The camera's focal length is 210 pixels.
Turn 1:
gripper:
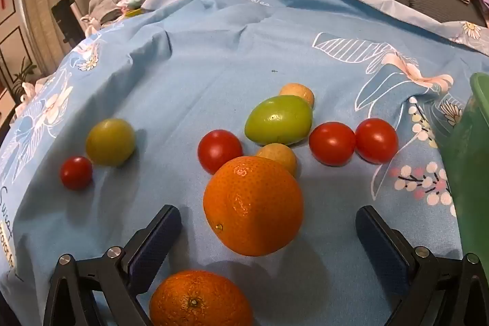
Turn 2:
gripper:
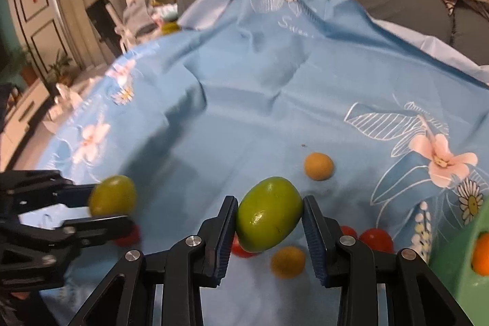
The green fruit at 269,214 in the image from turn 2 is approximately 4.2 centimeters in width.
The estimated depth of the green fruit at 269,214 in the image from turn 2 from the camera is 10.2 centimeters.
